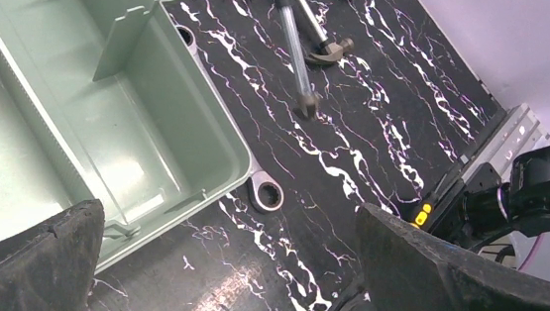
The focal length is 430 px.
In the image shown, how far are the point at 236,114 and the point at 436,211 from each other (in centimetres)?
30.4

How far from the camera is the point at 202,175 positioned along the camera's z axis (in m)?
0.389

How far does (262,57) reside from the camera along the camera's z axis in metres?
0.532

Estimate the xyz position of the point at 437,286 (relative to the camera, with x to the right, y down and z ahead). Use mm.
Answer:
(34, 28, 94)

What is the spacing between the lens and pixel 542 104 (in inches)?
30.55

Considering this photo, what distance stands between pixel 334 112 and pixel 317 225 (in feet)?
0.510

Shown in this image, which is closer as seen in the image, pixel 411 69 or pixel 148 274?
pixel 148 274

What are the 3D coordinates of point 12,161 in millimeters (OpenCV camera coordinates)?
(-152, 4, 233)

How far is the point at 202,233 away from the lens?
0.415 metres

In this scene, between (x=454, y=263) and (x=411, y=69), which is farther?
(x=411, y=69)

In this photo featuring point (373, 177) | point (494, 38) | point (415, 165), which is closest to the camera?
point (373, 177)

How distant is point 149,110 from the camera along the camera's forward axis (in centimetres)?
41.1

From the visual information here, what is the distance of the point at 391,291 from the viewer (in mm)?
119

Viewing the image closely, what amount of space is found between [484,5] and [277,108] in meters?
0.459

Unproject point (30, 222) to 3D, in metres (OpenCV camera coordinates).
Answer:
(-0.138, 0.038, 0.228)

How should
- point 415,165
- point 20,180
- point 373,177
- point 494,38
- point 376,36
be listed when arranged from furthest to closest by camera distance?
point 494,38 > point 376,36 > point 415,165 > point 373,177 > point 20,180

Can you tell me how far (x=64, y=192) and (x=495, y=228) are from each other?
53.3 cm

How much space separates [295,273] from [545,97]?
0.582 meters

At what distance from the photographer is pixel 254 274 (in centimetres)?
42.8

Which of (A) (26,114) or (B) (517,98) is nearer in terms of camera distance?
(A) (26,114)

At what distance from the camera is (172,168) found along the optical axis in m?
0.413

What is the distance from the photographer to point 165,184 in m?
0.406

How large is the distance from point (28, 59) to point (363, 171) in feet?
1.304
